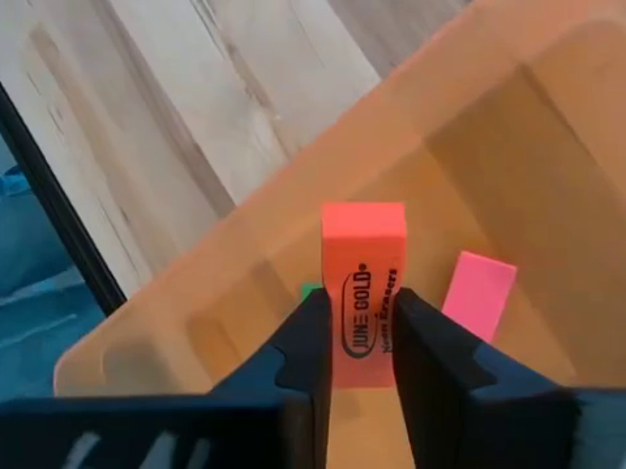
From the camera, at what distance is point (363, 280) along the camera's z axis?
92mm

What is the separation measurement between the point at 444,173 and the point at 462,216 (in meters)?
0.018

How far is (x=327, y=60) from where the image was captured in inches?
6.87

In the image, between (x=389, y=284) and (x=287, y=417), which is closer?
(x=287, y=417)

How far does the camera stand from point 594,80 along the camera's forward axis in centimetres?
13.9

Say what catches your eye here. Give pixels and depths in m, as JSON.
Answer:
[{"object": "orange eraser", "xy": [364, 289], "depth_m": 0.093}, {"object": "pink eraser", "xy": [477, 296], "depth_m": 0.156}]

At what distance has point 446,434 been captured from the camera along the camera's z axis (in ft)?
0.220

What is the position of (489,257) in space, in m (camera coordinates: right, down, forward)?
(0.068, 0.009, 0.160)

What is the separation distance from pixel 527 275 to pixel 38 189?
0.881 ft

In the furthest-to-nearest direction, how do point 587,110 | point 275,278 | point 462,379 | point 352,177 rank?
point 275,278 > point 352,177 > point 587,110 > point 462,379

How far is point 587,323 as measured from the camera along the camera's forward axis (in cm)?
14.9

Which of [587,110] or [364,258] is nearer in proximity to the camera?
[364,258]

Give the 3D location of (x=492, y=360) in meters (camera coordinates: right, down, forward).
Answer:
(0.029, 0.021, 0.068)

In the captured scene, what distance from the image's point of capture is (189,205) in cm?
21.4

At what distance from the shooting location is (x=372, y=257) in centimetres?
8.9

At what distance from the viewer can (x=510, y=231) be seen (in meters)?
0.156

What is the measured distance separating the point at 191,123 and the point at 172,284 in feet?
0.275
